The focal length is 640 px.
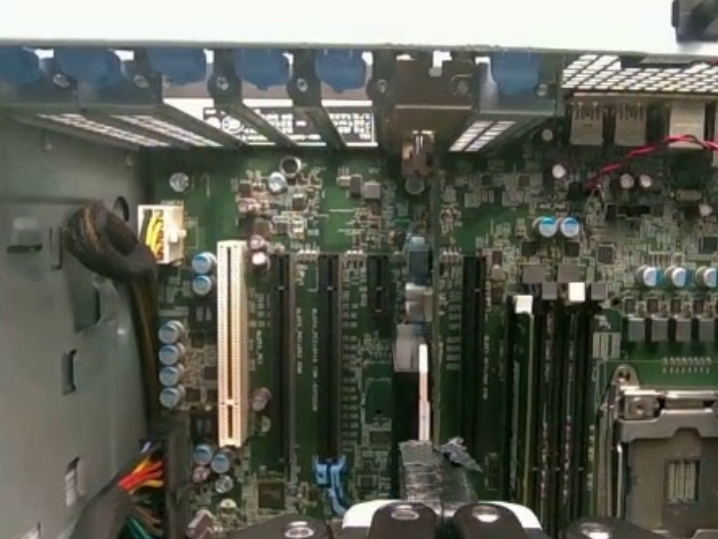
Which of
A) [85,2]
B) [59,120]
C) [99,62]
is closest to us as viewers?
[85,2]

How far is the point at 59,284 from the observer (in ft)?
0.711

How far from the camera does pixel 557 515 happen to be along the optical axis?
277mm

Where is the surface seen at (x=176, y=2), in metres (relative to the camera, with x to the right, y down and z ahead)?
(-0.035, -0.051, 0.123)

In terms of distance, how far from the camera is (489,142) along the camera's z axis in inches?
9.03

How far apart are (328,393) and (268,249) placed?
0.221ft

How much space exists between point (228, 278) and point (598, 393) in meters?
0.167

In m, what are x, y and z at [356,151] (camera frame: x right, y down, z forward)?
(-0.001, -0.050, 0.272)

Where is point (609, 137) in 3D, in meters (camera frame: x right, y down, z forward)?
(0.103, -0.054, 0.254)

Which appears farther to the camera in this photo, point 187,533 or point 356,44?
point 187,533

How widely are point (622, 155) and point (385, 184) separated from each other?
0.331 ft

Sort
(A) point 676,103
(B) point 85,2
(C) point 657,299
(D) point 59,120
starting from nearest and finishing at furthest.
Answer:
(B) point 85,2
(D) point 59,120
(A) point 676,103
(C) point 657,299

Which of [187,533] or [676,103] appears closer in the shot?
[676,103]

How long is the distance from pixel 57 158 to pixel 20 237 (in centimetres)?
3.3

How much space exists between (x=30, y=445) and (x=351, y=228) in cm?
14.2

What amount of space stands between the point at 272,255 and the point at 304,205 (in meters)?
0.025

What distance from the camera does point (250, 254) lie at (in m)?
0.275

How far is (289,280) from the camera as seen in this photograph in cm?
27.2

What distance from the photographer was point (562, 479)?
0.904 feet

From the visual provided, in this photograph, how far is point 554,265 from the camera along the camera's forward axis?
0.890ft

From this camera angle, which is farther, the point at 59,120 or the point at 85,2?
the point at 59,120

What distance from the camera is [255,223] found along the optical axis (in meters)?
0.277

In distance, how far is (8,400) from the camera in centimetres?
19.0
